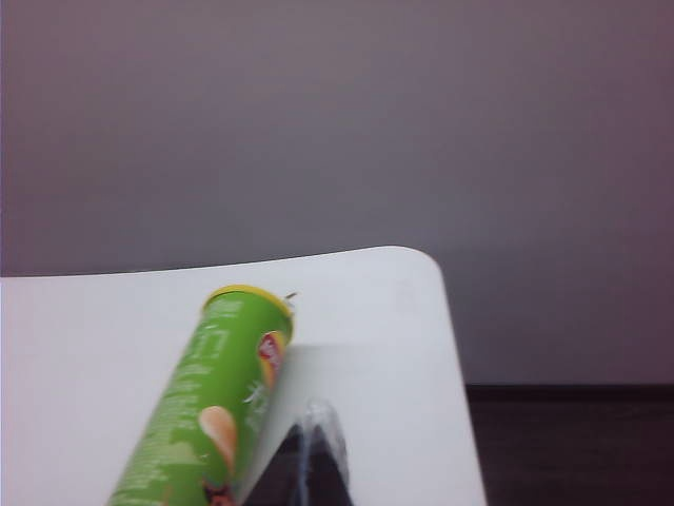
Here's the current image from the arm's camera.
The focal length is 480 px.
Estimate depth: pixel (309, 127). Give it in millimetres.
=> 732 mm.
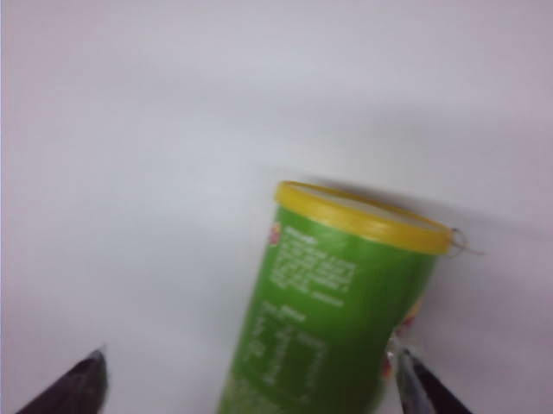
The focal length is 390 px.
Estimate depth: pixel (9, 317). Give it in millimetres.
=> 263 mm.
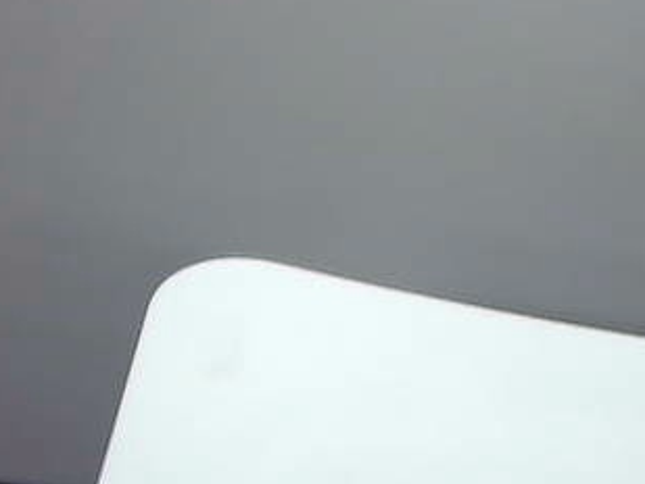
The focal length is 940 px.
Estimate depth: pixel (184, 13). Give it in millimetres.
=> 760 mm.
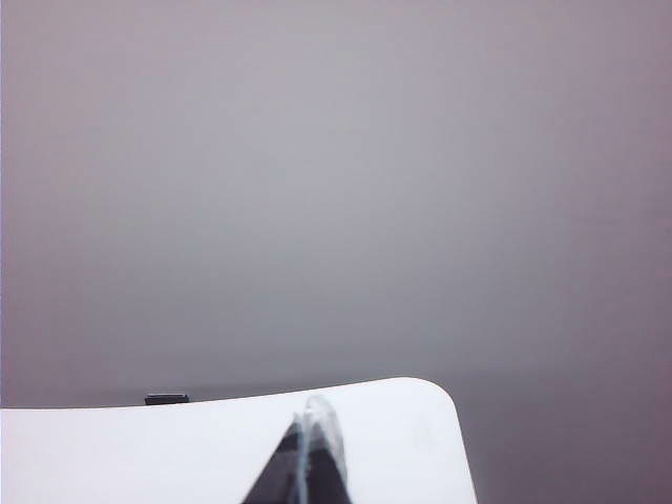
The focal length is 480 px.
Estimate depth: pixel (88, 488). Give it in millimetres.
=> 414 mm.
